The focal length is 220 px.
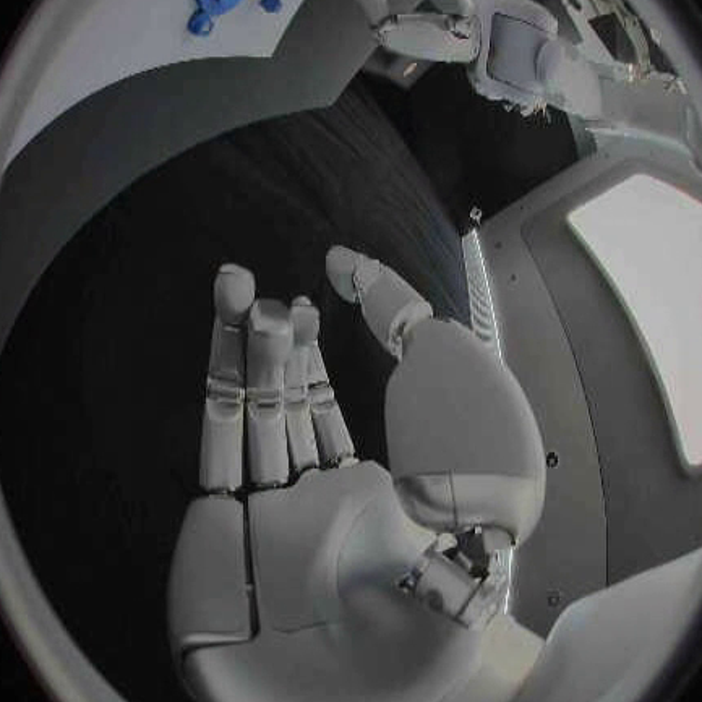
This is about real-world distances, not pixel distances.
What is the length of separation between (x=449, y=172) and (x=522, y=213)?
884mm

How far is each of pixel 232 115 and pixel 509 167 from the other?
8.647ft

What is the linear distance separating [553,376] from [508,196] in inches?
71.58

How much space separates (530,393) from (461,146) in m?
2.003

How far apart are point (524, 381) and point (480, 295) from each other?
3.021 ft

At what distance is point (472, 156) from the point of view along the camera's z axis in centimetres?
171.1

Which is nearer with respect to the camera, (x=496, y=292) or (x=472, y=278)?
(x=496, y=292)

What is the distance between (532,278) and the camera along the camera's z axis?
1.404 meters

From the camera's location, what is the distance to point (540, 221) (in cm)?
146.0

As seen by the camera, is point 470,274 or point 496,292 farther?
point 470,274

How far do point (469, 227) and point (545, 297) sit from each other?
146.9cm

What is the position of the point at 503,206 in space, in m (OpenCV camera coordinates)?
(1.790, -1.348, 1.957)

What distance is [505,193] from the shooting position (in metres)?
1.837

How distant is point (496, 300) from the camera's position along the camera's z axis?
1.692 meters

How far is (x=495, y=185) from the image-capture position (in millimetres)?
1829

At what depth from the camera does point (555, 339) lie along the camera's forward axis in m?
1.082

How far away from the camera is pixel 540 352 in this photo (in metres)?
1.160

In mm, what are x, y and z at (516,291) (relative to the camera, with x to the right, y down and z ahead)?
(1430, -404, 1529)

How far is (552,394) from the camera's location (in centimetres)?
100.1

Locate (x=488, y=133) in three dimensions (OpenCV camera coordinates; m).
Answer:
(1.355, -1.711, 1.461)
